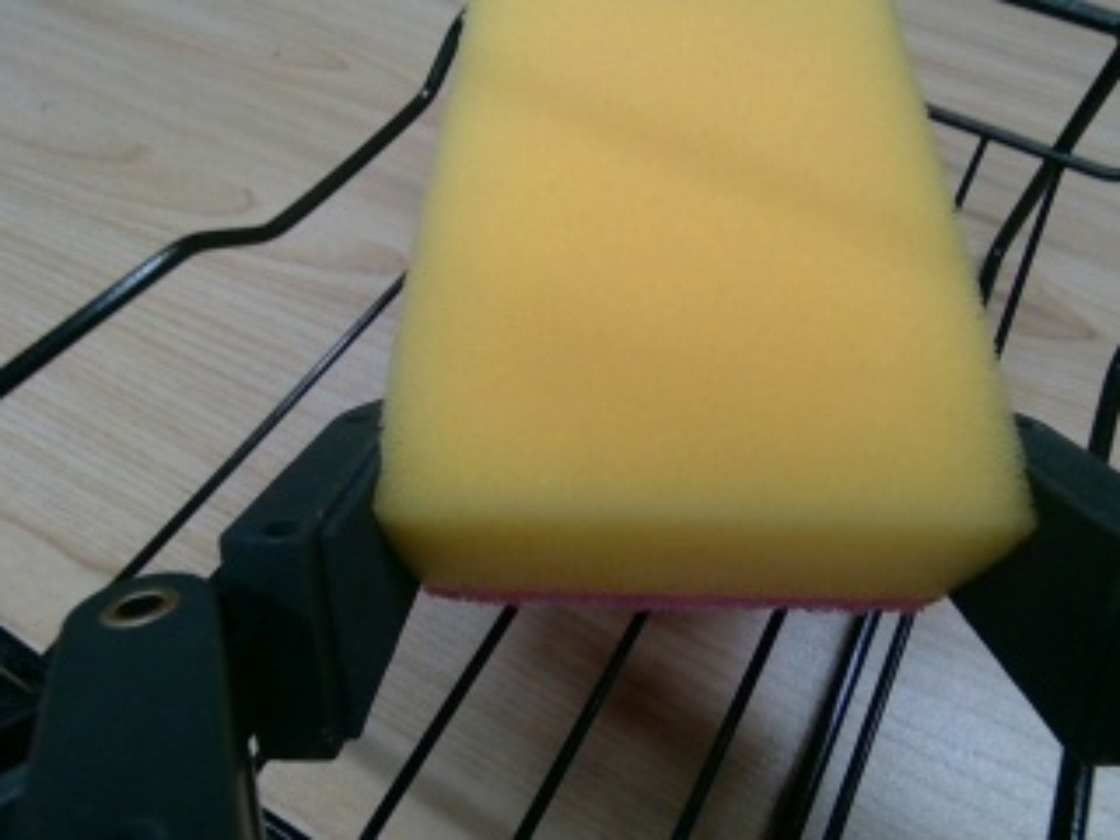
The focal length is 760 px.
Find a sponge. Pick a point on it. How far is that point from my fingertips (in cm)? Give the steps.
Where the fingertips would meet: at (675, 463), depth ≈ 11.2 cm
Sponge: at (701, 428), depth ≈ 7.7 cm
Ahead = object depth - fingertip depth = 7.7 - 11.2 = -3.5 cm
Right of the fingertips ≈ 0.0 cm
Down from the fingertips ≈ -0.6 cm
Total distance = √(ahead² + right² + down²) = √((-3.5)² + 0.0² + (-0.6)²) = 3.6 cm
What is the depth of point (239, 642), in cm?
6.7
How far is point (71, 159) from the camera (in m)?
0.214
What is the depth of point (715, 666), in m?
0.143
